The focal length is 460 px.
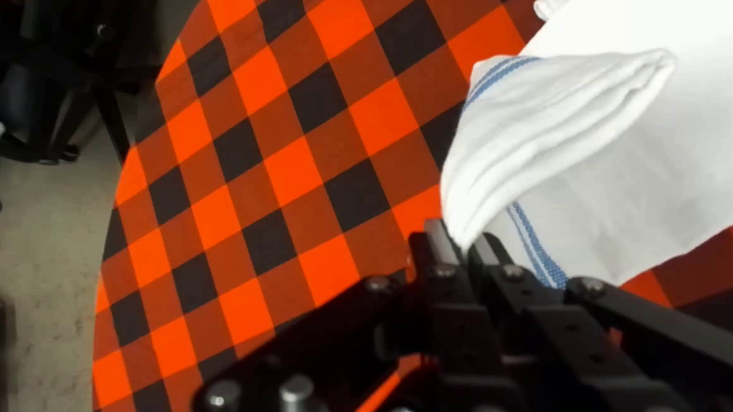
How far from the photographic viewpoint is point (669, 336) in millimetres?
103

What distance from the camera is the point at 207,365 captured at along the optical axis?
382 mm

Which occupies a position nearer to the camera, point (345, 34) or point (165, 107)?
point (345, 34)

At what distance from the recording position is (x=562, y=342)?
3.72 inches

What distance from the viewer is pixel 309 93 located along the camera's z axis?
349 mm

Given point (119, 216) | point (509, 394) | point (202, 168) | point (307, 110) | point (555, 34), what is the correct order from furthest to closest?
1. point (119, 216)
2. point (202, 168)
3. point (307, 110)
4. point (555, 34)
5. point (509, 394)

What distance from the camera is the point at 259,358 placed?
0.311 ft

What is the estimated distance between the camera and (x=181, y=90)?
0.40 metres

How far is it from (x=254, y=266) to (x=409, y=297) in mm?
261

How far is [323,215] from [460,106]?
12.5 centimetres

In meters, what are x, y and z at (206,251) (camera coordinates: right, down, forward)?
(-0.135, 0.038, 0.387)

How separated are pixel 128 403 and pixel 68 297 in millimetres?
1394

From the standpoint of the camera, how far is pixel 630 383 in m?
0.08

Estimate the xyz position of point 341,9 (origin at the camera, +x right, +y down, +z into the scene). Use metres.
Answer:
(-0.018, -0.146, 0.340)

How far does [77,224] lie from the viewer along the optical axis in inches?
61.02

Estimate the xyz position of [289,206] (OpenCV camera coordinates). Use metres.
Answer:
(-0.059, 0.000, 0.354)

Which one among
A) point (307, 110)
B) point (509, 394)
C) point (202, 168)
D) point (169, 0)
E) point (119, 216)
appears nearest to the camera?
point (509, 394)

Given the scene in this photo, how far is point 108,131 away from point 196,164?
3.813 feet

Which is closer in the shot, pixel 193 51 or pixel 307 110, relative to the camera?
pixel 307 110

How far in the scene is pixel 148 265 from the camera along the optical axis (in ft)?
1.36

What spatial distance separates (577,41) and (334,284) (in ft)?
0.73

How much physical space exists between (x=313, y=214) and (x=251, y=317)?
0.10 meters
